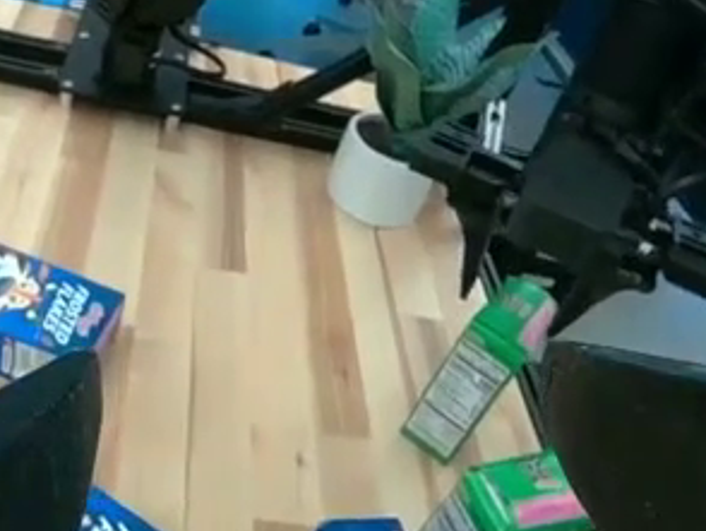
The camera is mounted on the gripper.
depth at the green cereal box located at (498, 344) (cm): 49.7
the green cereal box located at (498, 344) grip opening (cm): 4.0
